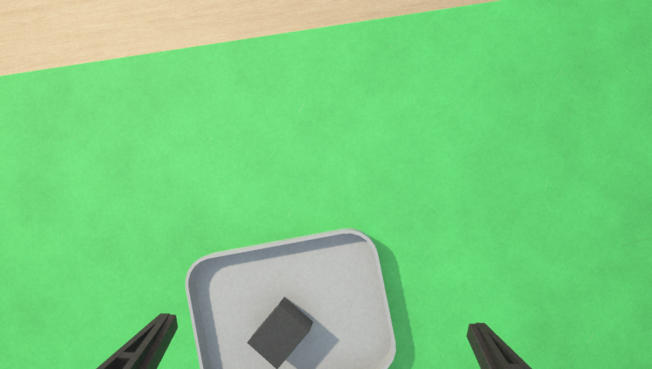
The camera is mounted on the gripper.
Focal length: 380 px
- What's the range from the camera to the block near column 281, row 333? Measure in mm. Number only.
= 351
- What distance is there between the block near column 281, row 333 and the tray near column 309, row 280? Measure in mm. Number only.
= 55
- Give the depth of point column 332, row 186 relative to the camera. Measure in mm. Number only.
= 376
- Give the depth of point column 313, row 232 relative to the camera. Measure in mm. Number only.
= 377
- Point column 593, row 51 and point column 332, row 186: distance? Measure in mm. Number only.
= 278
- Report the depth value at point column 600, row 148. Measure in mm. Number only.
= 352
